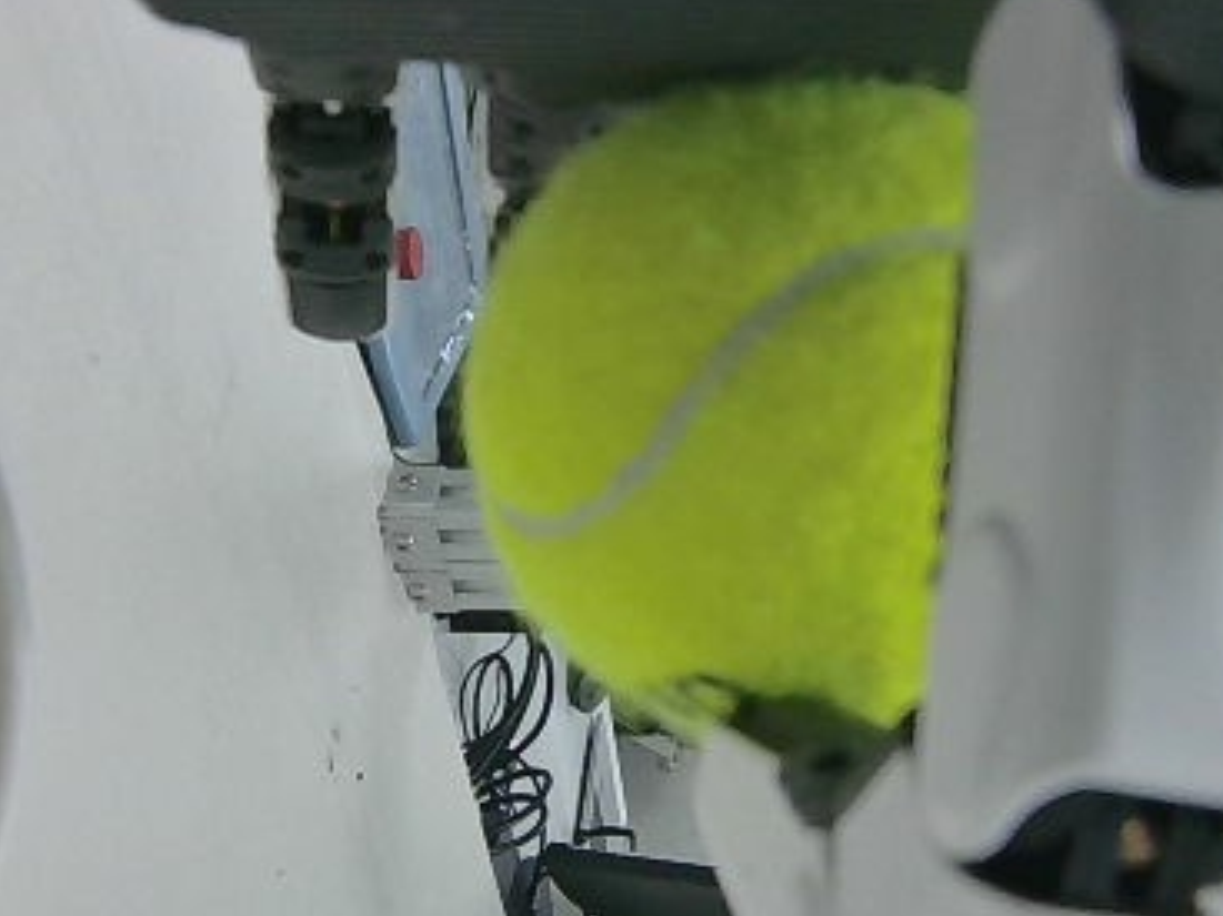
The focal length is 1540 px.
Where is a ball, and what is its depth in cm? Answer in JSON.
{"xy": [731, 404], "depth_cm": 8.7}
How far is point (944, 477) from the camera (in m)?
0.09
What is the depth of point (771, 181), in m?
0.10
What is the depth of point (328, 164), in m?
0.15
